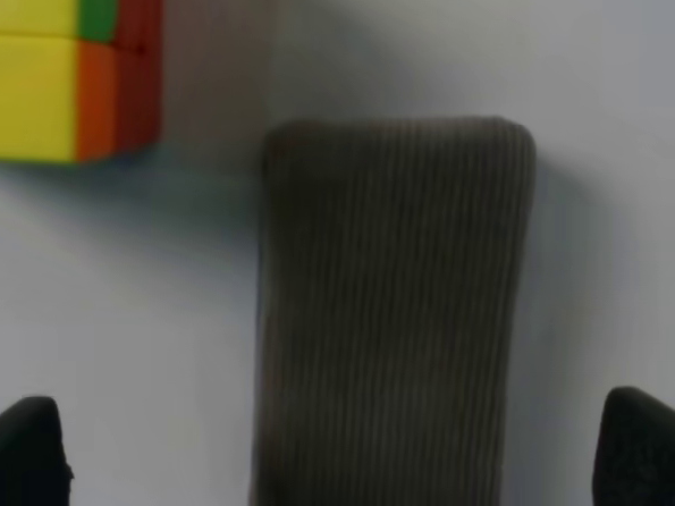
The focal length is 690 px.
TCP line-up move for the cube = Left 4.3 cm, then up 5.7 cm
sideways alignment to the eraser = Right 1.7 cm
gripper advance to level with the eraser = 4.2 cm
